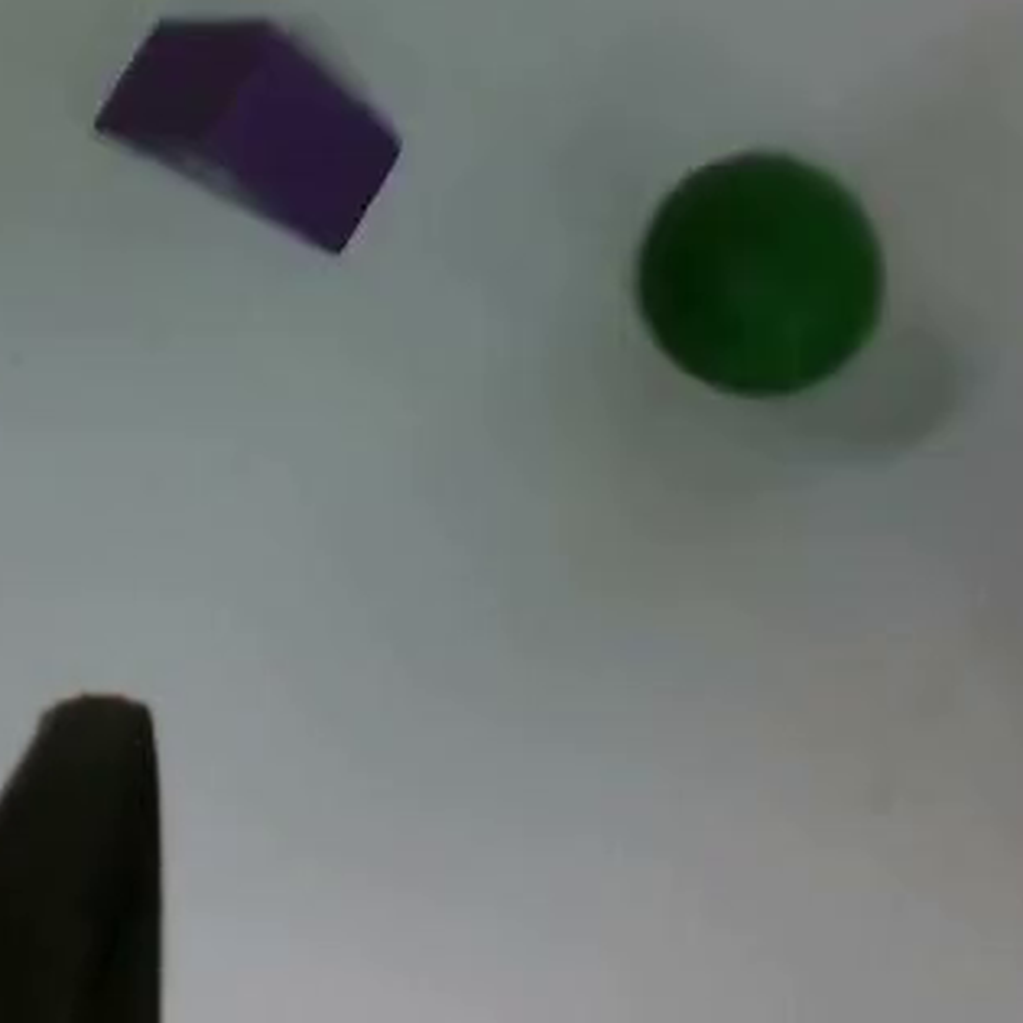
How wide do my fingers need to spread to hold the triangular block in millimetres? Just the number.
33
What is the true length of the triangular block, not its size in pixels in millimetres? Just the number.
57
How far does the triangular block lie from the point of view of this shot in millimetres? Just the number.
373
